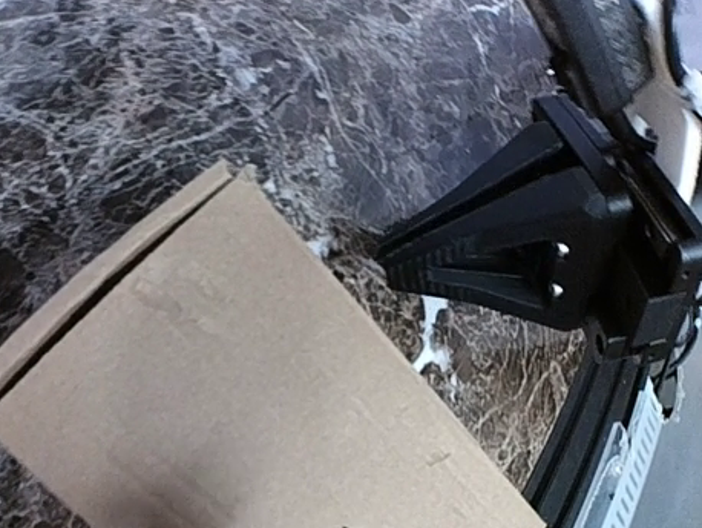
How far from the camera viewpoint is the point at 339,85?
24.7 centimetres

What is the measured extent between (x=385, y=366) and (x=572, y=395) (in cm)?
20.0

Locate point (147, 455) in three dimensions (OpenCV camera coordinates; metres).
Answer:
(-0.044, 0.042, 0.105)

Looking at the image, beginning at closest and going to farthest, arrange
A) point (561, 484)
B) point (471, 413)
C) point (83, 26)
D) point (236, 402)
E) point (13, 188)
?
point (236, 402) → point (13, 188) → point (83, 26) → point (471, 413) → point (561, 484)

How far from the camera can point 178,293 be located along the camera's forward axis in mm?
119

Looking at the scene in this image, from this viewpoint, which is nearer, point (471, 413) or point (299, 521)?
point (299, 521)

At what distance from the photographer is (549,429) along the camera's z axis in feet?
0.906

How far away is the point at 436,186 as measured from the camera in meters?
0.269

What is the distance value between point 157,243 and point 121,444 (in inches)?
1.88

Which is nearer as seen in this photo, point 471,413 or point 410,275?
point 410,275

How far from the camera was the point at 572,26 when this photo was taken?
117 millimetres

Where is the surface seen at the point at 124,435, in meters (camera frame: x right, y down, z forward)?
(-0.049, 0.037, 0.103)

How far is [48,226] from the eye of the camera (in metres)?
0.150

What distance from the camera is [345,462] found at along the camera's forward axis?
135 mm

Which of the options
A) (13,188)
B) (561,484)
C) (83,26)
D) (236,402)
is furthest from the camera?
(561,484)

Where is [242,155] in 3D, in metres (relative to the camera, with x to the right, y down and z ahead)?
(-0.043, -0.043, 0.203)

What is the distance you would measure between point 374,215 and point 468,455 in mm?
116

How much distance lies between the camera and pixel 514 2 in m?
0.415

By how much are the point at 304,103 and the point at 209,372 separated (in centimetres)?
14.9

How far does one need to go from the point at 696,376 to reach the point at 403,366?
17.90 inches

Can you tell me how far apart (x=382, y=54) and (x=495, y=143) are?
93mm

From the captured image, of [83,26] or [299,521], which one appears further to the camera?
[83,26]

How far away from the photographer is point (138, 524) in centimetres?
9.9
